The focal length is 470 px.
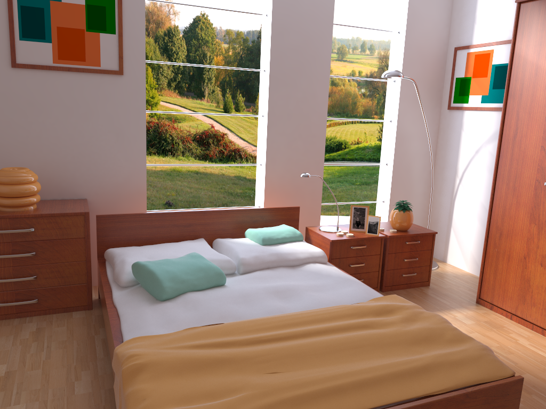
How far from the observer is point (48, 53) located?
9.53 ft

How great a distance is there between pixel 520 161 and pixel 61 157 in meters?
2.91

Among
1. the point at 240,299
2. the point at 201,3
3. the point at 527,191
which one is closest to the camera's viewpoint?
the point at 240,299

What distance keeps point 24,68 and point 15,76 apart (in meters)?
0.07

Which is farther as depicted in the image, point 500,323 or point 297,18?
point 297,18

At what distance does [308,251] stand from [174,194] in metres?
2.89

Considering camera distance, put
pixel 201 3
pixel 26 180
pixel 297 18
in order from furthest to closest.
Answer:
1. pixel 201 3
2. pixel 297 18
3. pixel 26 180

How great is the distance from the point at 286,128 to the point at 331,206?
2566mm

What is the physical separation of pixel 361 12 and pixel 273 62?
2.65m

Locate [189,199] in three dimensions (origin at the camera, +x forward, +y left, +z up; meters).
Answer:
(5.60, 0.99, 0.05)

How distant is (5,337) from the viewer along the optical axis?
8.29 feet

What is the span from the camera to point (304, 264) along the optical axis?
2.95m

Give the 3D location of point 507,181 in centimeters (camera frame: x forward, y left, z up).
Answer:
(304, -150, 15)

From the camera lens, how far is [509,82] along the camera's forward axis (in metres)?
3.00

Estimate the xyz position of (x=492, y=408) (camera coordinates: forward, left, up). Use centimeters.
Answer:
(177, -82, -76)

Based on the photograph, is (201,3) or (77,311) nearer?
(77,311)

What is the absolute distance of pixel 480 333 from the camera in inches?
112

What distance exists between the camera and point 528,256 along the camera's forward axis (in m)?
2.92

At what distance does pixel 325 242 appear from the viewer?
3218 mm

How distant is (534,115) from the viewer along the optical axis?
2.84 m

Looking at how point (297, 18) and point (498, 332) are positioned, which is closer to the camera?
point (498, 332)

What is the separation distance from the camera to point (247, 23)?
5.41 metres

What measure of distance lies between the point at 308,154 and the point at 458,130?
133 cm
